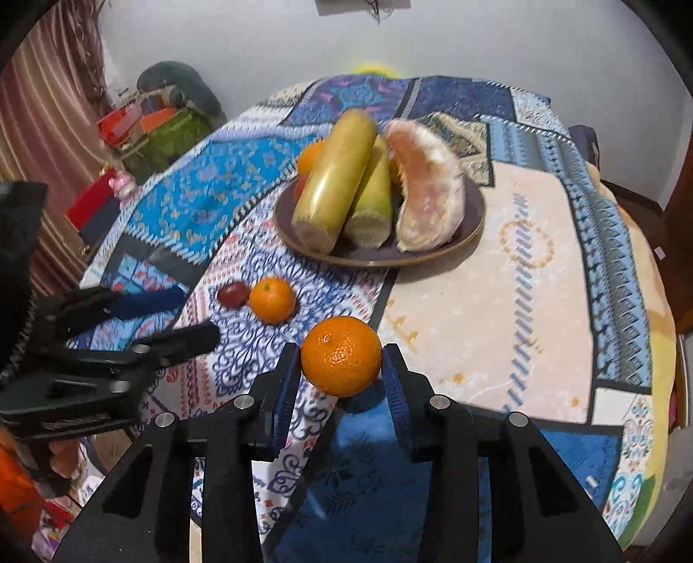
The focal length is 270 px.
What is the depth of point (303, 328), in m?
0.182
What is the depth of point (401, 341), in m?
0.161
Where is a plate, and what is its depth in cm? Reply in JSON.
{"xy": [345, 255], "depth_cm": 18.8}
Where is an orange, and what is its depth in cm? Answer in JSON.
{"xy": [340, 351], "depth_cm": 10.9}
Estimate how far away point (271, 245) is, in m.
0.236
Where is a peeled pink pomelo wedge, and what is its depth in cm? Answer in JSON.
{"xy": [432, 214], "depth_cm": 17.2}
